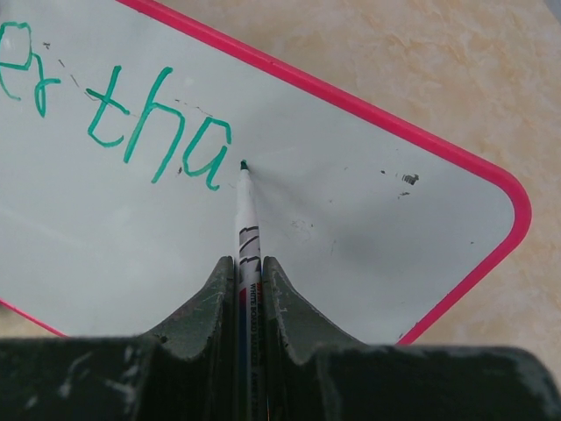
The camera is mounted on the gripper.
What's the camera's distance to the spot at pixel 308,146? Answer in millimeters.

Depth: 170 millimeters.

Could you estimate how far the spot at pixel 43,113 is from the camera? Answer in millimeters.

That's 201 millimeters.

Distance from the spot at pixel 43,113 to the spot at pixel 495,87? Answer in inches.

Around 17.0 inches.

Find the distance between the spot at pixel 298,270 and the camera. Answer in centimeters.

The depth is 20.9 centimeters.

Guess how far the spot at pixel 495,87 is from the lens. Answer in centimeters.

I'd estimate 41.9 centimeters.

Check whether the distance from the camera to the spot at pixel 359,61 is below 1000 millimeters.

yes

